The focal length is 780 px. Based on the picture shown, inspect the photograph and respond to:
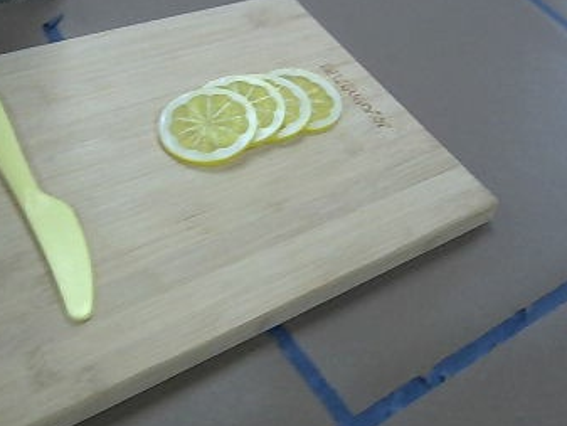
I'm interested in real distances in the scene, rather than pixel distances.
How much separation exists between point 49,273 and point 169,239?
61 millimetres

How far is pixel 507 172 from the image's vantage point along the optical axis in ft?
1.716

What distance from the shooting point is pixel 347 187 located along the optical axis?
462 millimetres

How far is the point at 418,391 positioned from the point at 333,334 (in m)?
0.052

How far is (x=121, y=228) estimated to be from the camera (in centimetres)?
41.4

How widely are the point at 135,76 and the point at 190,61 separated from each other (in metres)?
0.040

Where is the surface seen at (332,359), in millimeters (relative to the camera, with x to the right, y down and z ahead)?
(25, 75, 400)

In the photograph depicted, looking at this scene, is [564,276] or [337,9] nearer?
[564,276]

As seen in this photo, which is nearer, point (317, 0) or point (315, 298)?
point (315, 298)

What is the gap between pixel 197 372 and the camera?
1.257 feet

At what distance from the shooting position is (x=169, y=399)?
14.61 inches

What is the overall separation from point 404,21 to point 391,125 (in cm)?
15.8

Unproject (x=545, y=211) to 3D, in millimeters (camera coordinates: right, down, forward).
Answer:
(172, -1, 503)

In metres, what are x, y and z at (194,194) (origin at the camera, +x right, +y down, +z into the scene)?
(-0.049, -0.010, 0.439)

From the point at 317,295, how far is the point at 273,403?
0.063 meters

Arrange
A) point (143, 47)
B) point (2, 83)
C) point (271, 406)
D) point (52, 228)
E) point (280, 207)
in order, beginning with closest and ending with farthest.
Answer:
point (271, 406)
point (52, 228)
point (280, 207)
point (2, 83)
point (143, 47)

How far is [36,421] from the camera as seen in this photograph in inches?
13.33

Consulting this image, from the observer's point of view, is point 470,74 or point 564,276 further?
point 470,74

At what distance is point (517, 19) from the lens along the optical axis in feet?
2.164

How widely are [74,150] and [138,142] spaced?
0.118 ft

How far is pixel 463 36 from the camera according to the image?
0.629 m

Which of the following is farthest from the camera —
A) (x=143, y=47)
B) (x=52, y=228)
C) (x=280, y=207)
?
(x=143, y=47)

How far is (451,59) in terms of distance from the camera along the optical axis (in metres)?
0.602
